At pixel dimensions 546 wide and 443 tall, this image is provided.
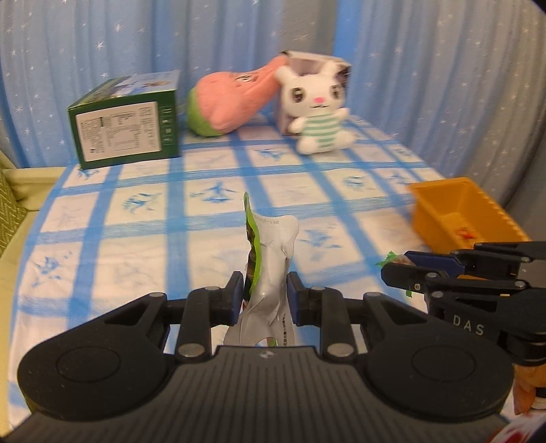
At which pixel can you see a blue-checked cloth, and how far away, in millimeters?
(137, 239), 285 millimeters

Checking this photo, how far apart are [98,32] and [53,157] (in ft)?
1.90

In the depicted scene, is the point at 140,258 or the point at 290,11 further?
the point at 290,11

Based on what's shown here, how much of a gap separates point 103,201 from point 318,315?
0.36 m

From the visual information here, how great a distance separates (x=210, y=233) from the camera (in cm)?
30.8

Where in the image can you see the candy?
(392, 259)

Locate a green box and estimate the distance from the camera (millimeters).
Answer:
(126,130), 370 millimeters

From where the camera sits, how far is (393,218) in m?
0.37

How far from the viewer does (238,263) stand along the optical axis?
0.913 feet

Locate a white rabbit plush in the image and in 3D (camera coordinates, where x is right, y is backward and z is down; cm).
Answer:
[317, 116], at (9.5, -44.3, -18.4)

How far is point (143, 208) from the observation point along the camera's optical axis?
0.33 metres

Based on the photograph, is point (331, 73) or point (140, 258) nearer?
point (140, 258)

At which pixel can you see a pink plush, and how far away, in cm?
(232, 102), 44.6 cm

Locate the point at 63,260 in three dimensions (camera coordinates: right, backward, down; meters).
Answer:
(-0.253, -0.240, 0.056)

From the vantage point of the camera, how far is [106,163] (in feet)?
1.29

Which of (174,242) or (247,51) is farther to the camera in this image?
(247,51)

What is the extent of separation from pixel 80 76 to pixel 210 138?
23.70 inches

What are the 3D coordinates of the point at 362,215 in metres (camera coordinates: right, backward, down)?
(0.142, -0.362, 0.001)

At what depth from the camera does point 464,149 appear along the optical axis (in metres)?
0.83

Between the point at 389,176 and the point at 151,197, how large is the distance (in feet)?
1.40

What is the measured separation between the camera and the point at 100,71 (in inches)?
22.95

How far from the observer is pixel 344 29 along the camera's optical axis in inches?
23.20
